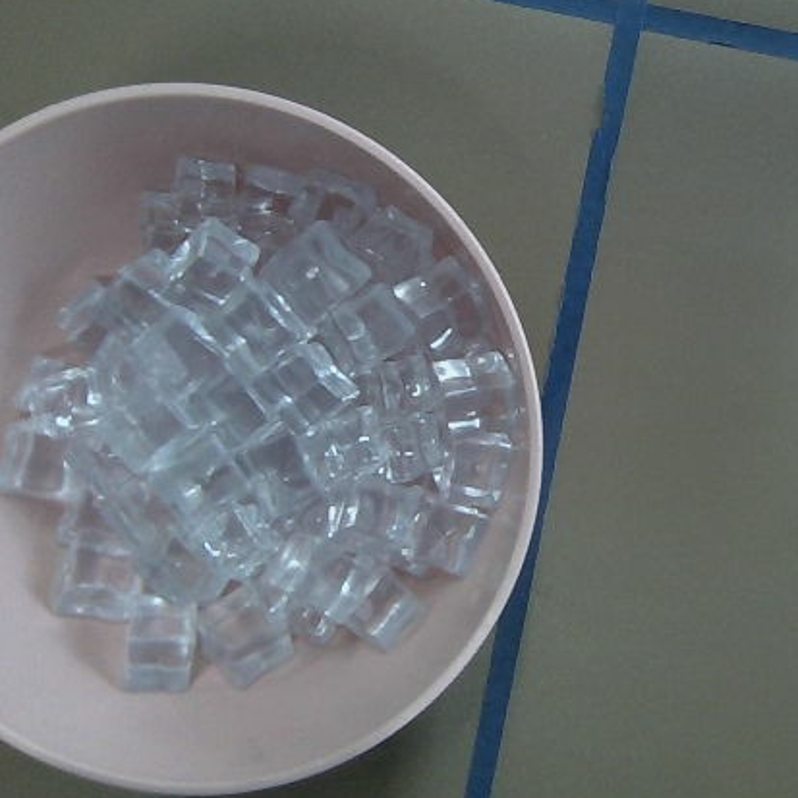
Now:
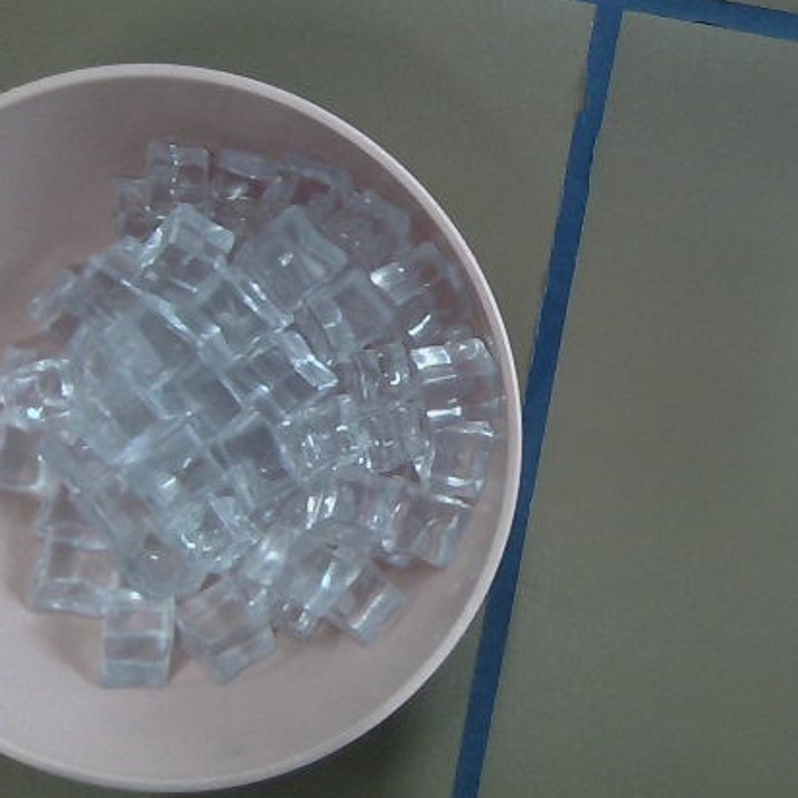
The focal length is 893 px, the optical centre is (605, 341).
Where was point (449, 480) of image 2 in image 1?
[467, 490]
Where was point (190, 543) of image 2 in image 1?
[213, 551]
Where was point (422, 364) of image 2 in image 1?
[442, 376]
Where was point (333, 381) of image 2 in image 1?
[355, 392]
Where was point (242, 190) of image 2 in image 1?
[268, 204]
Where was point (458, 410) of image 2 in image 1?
[478, 422]
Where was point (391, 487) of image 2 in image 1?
[410, 497]
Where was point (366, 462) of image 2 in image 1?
[386, 472]
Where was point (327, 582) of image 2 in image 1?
[347, 590]
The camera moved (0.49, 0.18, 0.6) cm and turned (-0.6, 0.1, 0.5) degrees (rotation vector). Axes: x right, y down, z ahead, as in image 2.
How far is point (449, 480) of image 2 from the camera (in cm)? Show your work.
In image 1: (467, 490)
Lens distortion: small
With the camera's turn undone = (467, 490) rotated by (0.6, -0.1, -0.5) degrees = (467, 482)
Disparity in x = 467 − 449 = 18 px
Pixels from centre = 467 − 605 = -138 px
Depth = (focal length × move right − pixels from centre × move ahead) ÷ disparity = (893 × 0.49 − (-138) × 0.6) ÷ 18 = (437.57 − (-82.8)) ÷ 18 = 520.37 ÷ 18 = 28.9 cm
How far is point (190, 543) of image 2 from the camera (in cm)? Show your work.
In image 1: (213, 551)
Lens distortion: small
With the camera's turn undone = (213, 551) rotated by (0.6, -0.1, -0.5) degrees = (214, 545)
Disparity in x = 214 − 190 = 24 px
Pixels from centre = 214 − 605 = -391 px
Depth = (focal length × move right − pixels from centre × move ahead) ÷ disparity = (893 × 0.49 − (-391) × 0.6) ÷ 24 = (437.57 − (-234.6)) ÷ 24 = 672.17 ÷ 24 = 28.0 cm
